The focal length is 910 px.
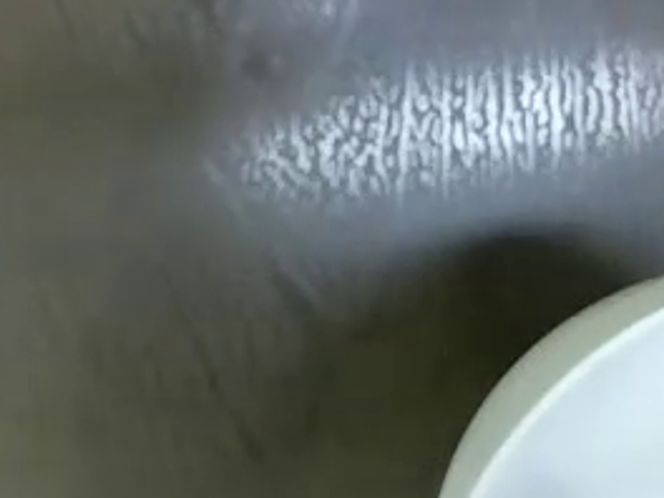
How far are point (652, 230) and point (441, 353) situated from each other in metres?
0.061

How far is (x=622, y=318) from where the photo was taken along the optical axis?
0.128 meters

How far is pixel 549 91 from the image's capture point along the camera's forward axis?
0.206m

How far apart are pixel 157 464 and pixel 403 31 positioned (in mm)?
111

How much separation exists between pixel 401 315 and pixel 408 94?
50mm

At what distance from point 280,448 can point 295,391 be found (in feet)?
0.047

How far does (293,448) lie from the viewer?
0.677 feet

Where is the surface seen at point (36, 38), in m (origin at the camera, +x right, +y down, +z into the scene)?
(-0.062, -0.044, 0.181)

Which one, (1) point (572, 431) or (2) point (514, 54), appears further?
(2) point (514, 54)

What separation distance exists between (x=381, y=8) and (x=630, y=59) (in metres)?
0.063

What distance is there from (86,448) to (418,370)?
7.8 centimetres

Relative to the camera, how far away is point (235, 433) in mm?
203

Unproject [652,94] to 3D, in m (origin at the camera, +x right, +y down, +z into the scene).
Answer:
(0.078, -0.038, 0.211)

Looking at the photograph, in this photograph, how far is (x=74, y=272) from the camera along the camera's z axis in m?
0.189

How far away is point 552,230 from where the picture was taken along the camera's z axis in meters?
0.211

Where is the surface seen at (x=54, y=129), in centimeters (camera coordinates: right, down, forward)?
(-5.8, -2.5, 18.4)

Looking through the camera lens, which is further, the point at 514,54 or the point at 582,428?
the point at 514,54

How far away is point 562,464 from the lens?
0.147 metres

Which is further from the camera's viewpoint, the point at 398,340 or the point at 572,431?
the point at 398,340

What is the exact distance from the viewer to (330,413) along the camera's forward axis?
0.207 meters

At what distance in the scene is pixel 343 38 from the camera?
19.3cm
